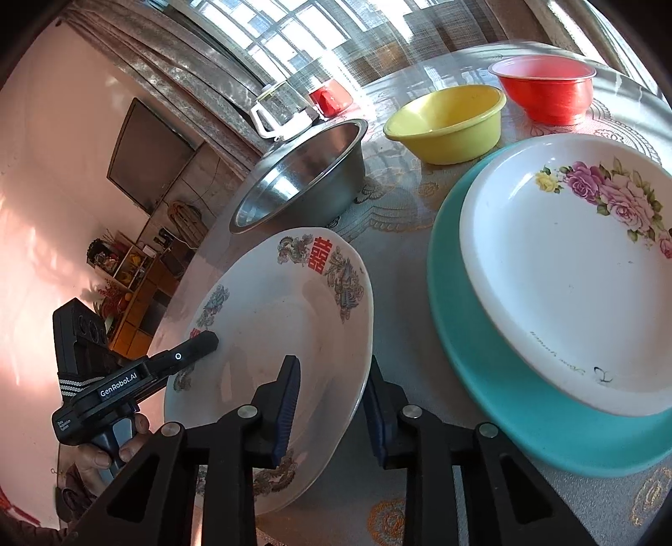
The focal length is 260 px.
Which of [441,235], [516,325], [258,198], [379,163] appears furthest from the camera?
[258,198]

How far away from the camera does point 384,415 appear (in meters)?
0.076

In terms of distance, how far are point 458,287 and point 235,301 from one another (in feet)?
0.569

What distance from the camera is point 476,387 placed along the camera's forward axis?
0.265 feet

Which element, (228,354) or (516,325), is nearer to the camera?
(516,325)

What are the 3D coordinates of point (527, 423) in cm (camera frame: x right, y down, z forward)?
(6.8, 4.5, 6.1)

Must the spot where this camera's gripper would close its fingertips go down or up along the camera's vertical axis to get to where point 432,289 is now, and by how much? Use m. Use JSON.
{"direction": "up", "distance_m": 0.038}

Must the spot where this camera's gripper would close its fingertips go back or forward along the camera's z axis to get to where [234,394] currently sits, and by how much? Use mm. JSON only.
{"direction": "forward", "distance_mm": 42}

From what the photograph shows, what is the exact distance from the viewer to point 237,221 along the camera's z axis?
0.255 m

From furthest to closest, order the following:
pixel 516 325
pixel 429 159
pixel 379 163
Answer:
pixel 379 163
pixel 429 159
pixel 516 325

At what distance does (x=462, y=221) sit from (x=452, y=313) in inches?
1.64

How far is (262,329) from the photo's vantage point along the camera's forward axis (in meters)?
0.188

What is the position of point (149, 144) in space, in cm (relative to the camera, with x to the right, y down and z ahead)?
(-121.4, -100.0, 119.7)

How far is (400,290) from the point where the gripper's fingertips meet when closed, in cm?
5.8

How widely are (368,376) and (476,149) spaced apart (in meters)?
0.177

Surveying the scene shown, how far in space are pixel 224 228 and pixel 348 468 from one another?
50.2 centimetres

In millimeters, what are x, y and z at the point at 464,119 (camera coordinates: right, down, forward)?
(131, -170, 185)

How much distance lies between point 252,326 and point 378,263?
108 millimetres

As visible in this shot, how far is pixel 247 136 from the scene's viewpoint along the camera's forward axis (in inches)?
37.91

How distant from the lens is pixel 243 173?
1.281 meters

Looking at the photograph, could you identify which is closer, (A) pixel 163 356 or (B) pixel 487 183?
(B) pixel 487 183

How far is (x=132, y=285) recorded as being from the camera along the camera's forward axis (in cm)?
231.3

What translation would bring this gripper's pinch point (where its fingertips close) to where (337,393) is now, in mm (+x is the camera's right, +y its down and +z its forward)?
(2, 4, -29)

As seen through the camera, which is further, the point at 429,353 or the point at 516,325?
the point at 429,353

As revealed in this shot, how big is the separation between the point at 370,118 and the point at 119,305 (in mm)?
3044

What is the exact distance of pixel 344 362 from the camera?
0.353ft

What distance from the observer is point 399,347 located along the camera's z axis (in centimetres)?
12.7
